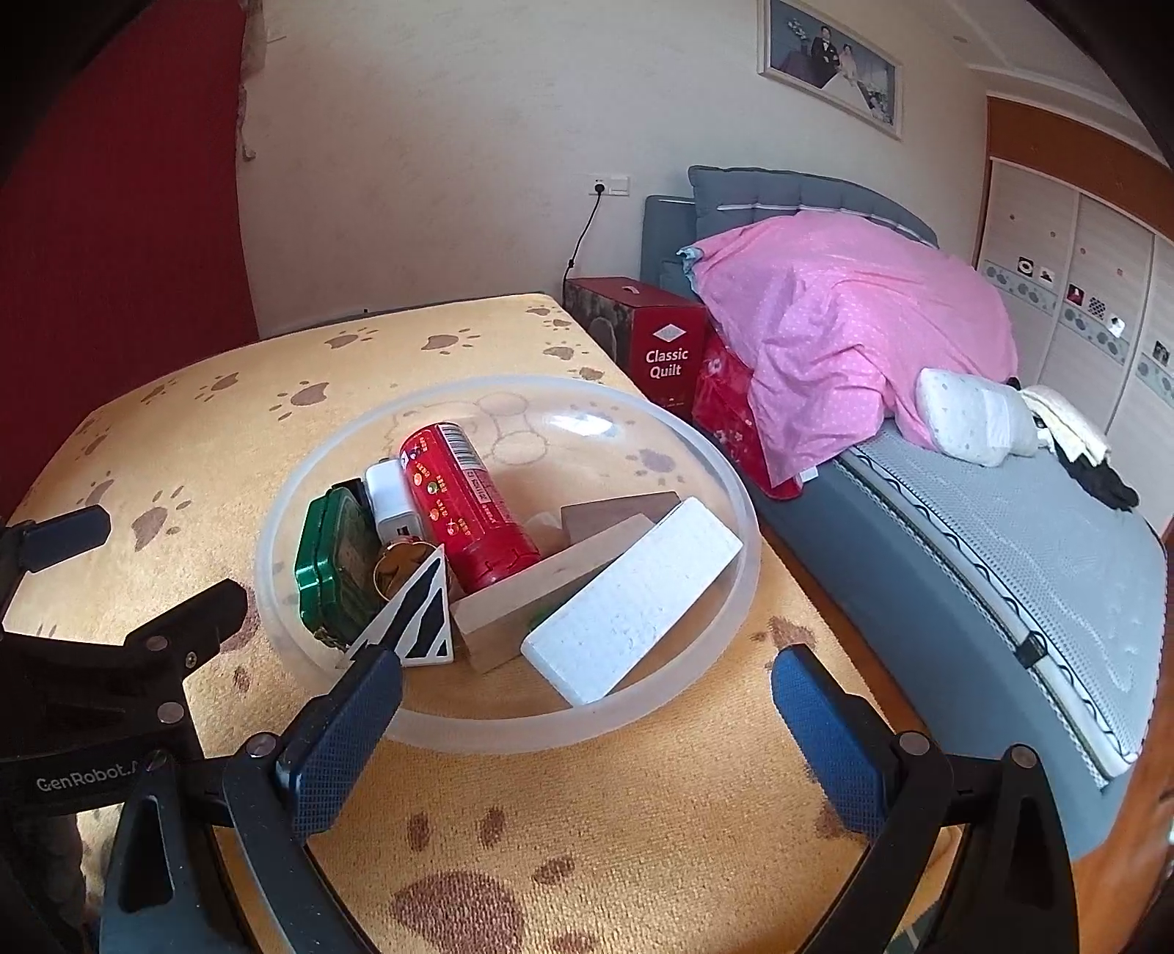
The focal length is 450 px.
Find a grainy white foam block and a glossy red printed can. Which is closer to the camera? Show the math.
Grainy white foam block: at (631, 593), depth ≈ 14.7 cm
Glossy red printed can: at (461, 505), depth ≈ 17.7 cm
Comparison: 14.7 < 17.7
Closer to the camera: grainy white foam block
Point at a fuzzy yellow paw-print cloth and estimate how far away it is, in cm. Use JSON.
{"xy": [220, 411], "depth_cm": 31.2}
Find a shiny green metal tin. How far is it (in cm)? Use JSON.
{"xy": [334, 563], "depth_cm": 14.6}
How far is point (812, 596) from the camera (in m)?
1.070
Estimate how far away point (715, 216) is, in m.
1.353
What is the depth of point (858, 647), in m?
0.945
